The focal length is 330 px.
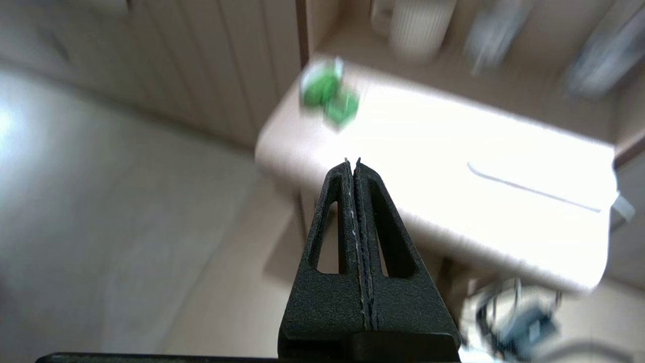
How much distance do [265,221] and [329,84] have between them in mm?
843

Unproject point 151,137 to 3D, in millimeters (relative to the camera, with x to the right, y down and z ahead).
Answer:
(-799, -224, 1511)

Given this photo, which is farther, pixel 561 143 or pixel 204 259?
pixel 204 259

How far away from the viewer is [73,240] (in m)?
1.27

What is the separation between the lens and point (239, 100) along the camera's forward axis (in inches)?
42.38

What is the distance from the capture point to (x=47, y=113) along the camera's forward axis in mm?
1627

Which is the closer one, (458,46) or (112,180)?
(458,46)

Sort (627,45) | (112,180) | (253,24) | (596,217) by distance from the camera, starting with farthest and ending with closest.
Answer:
(112,180), (253,24), (627,45), (596,217)

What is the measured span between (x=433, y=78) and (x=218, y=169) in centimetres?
106.5

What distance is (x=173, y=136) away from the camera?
150.8cm

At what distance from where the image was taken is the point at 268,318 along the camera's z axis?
1.10m

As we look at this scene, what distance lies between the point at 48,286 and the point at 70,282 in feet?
0.26

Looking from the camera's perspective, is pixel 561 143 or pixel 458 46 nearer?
pixel 561 143

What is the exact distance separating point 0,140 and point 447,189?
2.05m

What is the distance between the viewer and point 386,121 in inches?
20.14

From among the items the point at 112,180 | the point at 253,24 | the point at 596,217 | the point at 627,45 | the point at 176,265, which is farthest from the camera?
the point at 112,180

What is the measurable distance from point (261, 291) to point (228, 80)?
0.71 metres

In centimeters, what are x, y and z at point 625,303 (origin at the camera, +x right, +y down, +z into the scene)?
(99.5, 38.8, 108.0)

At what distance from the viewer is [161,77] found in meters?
1.14

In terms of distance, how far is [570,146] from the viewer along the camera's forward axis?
1.558ft

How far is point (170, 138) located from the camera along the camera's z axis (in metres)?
1.50

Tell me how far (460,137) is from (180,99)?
1.07 m

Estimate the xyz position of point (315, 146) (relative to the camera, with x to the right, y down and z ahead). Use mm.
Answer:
(-13, -58, 490)
